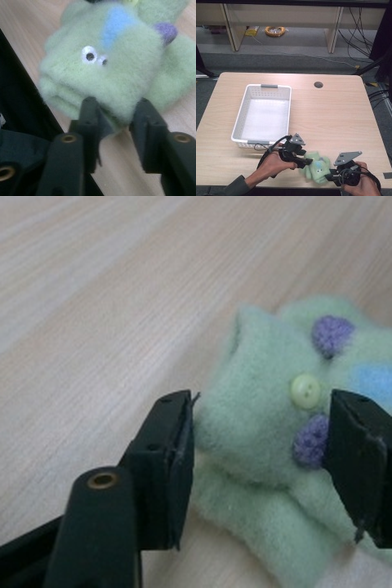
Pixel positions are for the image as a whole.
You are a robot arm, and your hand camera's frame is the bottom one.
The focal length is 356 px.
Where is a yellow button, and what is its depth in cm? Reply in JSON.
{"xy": [306, 391], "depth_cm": 10.7}
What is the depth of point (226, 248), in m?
0.195
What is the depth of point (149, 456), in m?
0.070
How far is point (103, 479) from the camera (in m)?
0.067
